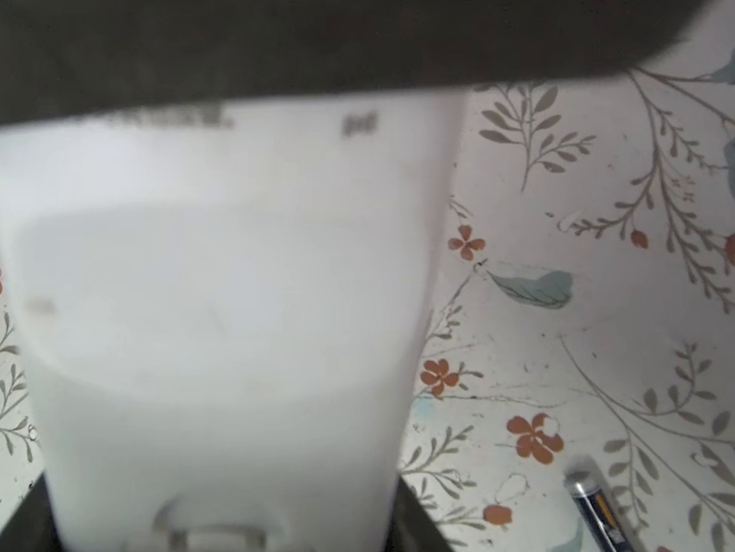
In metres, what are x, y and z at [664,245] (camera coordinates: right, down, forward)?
(0.101, -0.013, 0.220)

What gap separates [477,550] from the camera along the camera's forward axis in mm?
217

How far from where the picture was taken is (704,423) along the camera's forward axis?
0.712ft

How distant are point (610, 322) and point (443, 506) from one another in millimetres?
87

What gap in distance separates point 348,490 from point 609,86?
0.686 feet

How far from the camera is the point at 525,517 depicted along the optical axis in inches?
8.55

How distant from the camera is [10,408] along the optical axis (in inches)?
8.88

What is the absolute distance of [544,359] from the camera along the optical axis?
0.22 metres

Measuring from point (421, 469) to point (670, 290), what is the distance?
0.11 meters

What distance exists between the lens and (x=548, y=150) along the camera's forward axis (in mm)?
223

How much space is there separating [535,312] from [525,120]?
7.1 centimetres

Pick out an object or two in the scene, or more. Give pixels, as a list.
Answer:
- latch (216, 537)
- remote (210, 302)

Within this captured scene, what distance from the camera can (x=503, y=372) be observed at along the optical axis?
0.22 metres

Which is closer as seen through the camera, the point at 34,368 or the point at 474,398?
the point at 34,368

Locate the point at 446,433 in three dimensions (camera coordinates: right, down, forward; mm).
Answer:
(26, 54, 219)

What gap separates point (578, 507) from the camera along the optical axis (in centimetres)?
21.2

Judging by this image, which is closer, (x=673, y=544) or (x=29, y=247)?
(x=29, y=247)

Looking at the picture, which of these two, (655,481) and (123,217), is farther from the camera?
(655,481)
